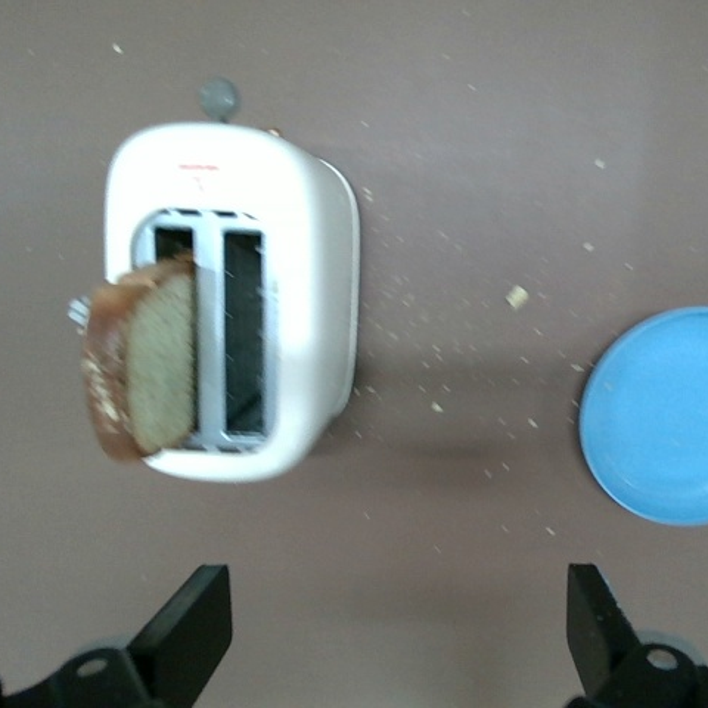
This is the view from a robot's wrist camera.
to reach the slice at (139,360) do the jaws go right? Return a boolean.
false

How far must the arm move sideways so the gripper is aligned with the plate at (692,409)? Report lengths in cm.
right by 24.2 centimetres

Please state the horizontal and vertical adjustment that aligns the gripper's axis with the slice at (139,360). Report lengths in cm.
left by 14.3 centimetres, then up by 5.1 centimetres

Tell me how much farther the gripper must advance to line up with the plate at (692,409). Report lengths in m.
0.354 metres

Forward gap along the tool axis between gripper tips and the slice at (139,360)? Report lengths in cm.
13.3 centimetres

